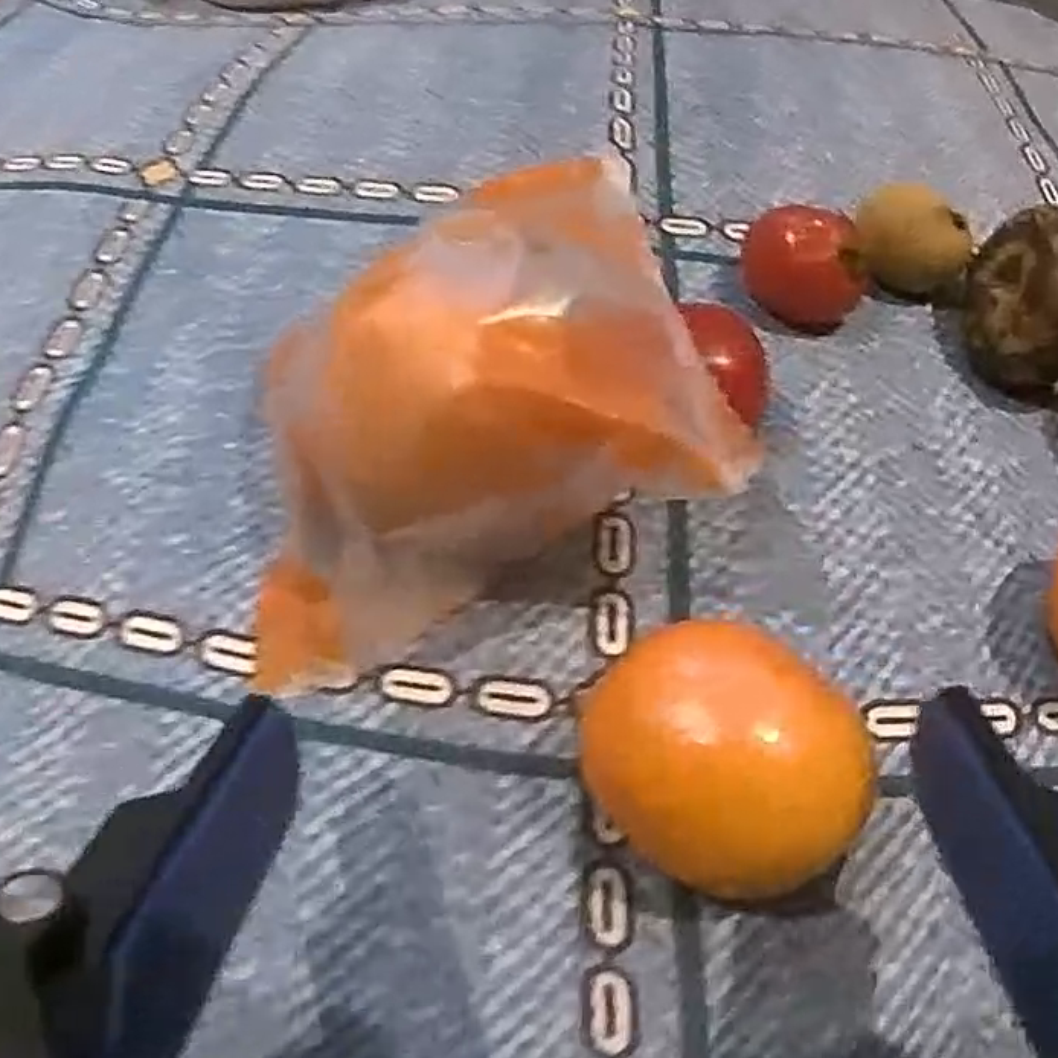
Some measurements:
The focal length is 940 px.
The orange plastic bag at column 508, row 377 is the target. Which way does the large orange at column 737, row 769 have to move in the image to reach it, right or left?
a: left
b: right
a
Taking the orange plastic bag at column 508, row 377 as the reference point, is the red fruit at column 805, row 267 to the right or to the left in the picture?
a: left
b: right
b
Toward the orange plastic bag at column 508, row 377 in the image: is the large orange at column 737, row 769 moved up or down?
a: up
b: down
a
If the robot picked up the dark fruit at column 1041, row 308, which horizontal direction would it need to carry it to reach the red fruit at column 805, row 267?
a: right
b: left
b
